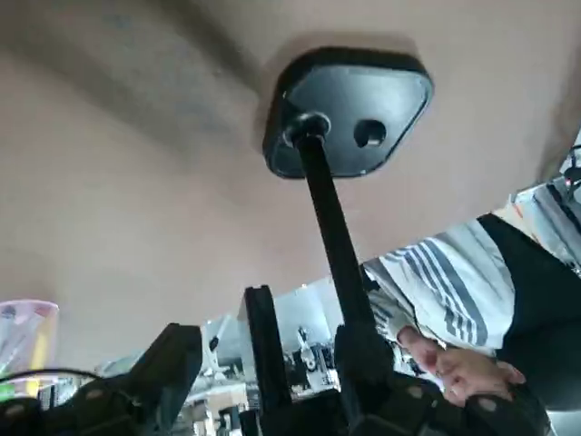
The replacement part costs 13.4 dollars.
Are the camera and the point at x=229, y=252 separated by more than 80cm? Yes or no? Answer: No.
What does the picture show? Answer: A tilted view shows a black rod joined to a flat, rounded-square black plate against a plain beige surface, with a person in a striped top and a cluttered room along the lower edge.
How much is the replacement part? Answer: The replacement part costs 13.4 dollars.
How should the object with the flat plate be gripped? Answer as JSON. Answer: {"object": "black rod with flat plate", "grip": "close around the thin rod", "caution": "keep the plate clear of nearby objects"}
What's the range from the camera to the pole at x=329, y=219? Give it in cm. Answer: Approximately 23.8cm.
The pole at x=329, y=219 to the point at x=546, y=89, how far? Give it in cm. Answer: Approximately 26.9cm.
